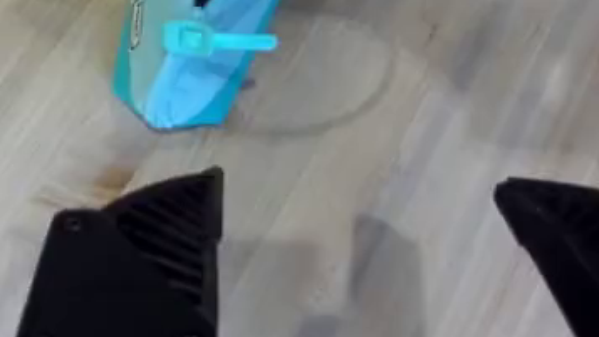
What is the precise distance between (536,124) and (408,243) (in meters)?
0.126

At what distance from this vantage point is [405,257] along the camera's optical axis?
40.5 cm

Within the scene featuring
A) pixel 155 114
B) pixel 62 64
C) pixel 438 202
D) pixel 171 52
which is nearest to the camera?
pixel 171 52

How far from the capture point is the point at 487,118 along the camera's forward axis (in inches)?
17.21

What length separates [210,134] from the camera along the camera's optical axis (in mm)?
396

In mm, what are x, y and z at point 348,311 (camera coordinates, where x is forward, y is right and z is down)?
(391, 29, 88)

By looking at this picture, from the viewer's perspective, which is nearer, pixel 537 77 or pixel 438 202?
pixel 438 202

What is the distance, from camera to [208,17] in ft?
1.060

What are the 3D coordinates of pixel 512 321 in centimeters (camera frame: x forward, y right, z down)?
(41.1, 13.3, 9.6)

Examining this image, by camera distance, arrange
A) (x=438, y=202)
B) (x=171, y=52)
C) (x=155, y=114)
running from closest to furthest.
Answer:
1. (x=171, y=52)
2. (x=155, y=114)
3. (x=438, y=202)

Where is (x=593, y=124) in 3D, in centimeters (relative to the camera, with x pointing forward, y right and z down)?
(45.2, 20.1, -3.1)

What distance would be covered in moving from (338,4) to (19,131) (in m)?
0.233

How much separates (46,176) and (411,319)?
246 millimetres

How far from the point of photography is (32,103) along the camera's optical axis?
0.376m

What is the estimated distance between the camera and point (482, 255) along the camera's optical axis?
41.6cm

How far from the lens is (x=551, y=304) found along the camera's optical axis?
418 millimetres

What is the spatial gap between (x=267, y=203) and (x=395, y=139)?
0.320 ft

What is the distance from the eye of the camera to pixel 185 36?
30.5 centimetres

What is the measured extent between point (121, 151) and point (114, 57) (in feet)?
0.212

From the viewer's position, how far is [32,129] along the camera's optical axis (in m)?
0.372

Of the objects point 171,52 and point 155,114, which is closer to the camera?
point 171,52

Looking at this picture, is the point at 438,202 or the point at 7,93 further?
the point at 438,202

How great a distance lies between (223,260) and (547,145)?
0.236 metres
